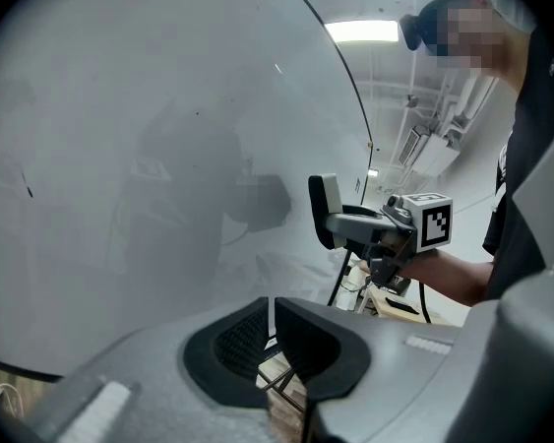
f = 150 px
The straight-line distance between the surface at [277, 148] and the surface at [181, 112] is 15.0 centimeters.
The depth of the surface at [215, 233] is 18.6 centimeters.
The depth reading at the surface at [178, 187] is 14.1 centimeters.
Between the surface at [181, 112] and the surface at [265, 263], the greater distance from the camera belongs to the surface at [265, 263].
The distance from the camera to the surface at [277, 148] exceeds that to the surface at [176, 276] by 7.8 centimeters.
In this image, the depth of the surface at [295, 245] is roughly 33.6 centimeters.
